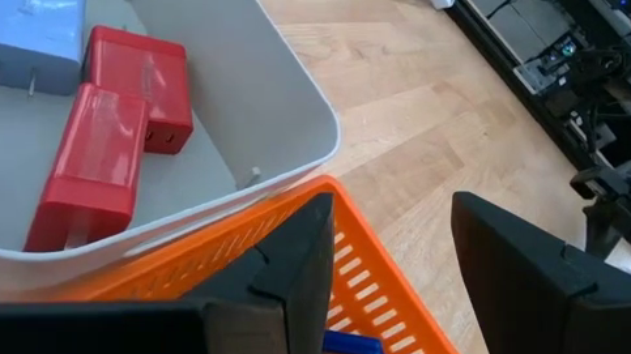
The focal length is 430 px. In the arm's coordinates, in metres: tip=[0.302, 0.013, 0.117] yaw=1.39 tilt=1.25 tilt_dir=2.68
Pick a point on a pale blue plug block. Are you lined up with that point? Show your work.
Pale blue plug block: pixel (15, 4)
Where the gripper would land if it went straight down: (183, 344)
Error right in the picture ≈ -0.125 m
Error up in the picture ≈ 0.110 m
Picture right, in the arm's axes = (cos(yaw), sin(yaw)) = (cos(1.39), sin(1.39)) = (0.180, 0.984)
Picture up, in the arm's axes = (-sin(yaw), cos(yaw)) = (-0.984, 0.180)
Move = error right * picture right + error up * picture up = -0.125 * (0.180, 0.984) + 0.110 * (-0.984, 0.180) = (-0.131, -0.103) m
Goal = tip + move = (0.302, 0.013) + (-0.131, -0.103) = (0.171, -0.090) m
Length of the move = sqrt((-0.131)^2 + (-0.103)^2) = 0.167 m
Lined up (within 0.02 m)? 0.167 >= 0.02, so no
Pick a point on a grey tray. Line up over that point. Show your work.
Grey tray: pixel (278, 89)
Where the gripper would land if it went straight down: (183, 344)
Error right in the picture ≈ -0.009 m, ignoring height (the point only appears right of the landing spot because of the viewpoint)
Error up in the picture ≈ 0.102 m
Picture right, in the arm's axes = (cos(yaw), sin(yaw)) = (cos(1.39), sin(1.39)) = (0.180, 0.984)
Picture up, in the arm's axes = (-sin(yaw), cos(yaw)) = (-0.984, 0.180)
Move = error right * picture right + error up * picture up = -0.009 * (0.180, 0.984) + 0.102 * (-0.984, 0.180) = (-0.102, 0.010) m
Goal = tip + move = (0.302, 0.013) + (-0.102, 0.010) = (0.200, 0.023) m
Length of the move = sqrt((-0.102)^2 + 0.010^2) = 0.102 m
Lined up before moving (within 0.02 m)? 0.102 >= 0.02, so no
